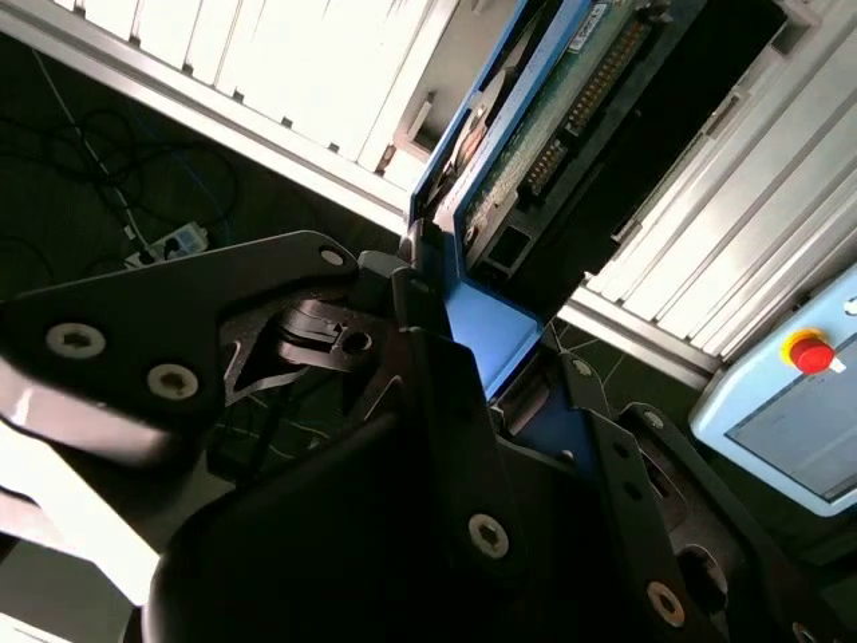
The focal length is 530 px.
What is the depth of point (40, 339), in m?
0.065
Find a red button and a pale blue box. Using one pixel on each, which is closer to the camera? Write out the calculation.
Red button: at (812, 351), depth: about 42.9 cm
Pale blue box: at (790, 429), depth: about 49.4 cm
Comparison: 42.9 < 49.4
Closer to the camera: red button
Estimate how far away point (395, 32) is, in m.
0.374
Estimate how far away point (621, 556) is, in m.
0.076
